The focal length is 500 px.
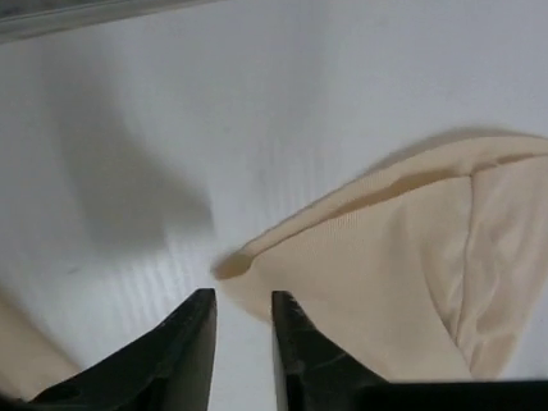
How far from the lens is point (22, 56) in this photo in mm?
127

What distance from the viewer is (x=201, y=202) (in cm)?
16.6

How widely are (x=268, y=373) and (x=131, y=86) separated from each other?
0.428 ft

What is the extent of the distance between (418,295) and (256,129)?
4.97 inches

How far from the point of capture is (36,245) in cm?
14.4

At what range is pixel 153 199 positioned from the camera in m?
0.157

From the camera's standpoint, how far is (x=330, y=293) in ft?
0.695

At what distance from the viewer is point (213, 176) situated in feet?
0.541

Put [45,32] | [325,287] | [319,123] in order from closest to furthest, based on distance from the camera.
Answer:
[45,32] < [319,123] < [325,287]

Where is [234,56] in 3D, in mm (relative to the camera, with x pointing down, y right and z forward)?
(-45, -12, 155)

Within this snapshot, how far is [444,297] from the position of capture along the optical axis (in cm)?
25.3

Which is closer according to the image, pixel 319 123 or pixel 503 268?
pixel 319 123

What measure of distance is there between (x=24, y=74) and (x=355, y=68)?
0.105 metres

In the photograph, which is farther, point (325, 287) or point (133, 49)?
point (325, 287)

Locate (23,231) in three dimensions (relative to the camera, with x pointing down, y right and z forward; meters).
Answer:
(0.007, -0.071, 0.141)

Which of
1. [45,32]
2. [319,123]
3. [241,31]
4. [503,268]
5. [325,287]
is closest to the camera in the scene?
[45,32]

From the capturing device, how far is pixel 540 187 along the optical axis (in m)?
0.261

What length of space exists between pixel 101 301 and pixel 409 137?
0.429ft

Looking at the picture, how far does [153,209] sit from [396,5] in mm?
108

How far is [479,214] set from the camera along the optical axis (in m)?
0.243

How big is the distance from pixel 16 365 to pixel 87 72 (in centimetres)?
9.3

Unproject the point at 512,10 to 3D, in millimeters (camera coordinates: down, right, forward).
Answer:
(-77, 95, 206)

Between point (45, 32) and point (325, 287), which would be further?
point (325, 287)
